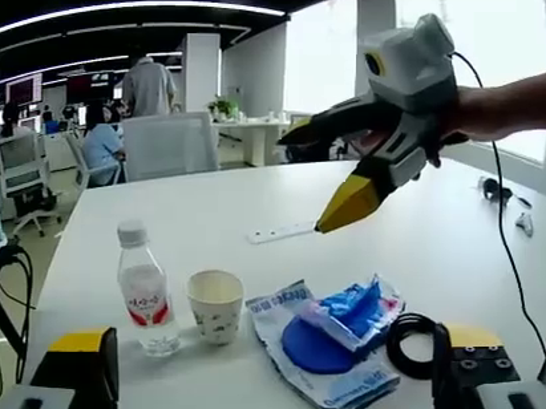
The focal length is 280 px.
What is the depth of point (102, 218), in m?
0.68
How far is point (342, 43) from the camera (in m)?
3.12
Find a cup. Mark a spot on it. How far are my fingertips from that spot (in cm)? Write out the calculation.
Where the fingertips would meet: at (260, 319), depth ≈ 12.4 cm
Cup: at (214, 290), depth ≈ 35.2 cm
Ahead = object depth - fingertip depth = 35.2 - 12.4 = 22.8 cm
Right of the fingertips ≈ -6.5 cm
Down from the fingertips ≈ 5.2 cm
Total distance = √(ahead² + right² + down²) = √(22.8² + (-6.5)² + 5.2²) = 24.3 cm
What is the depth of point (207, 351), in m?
0.32
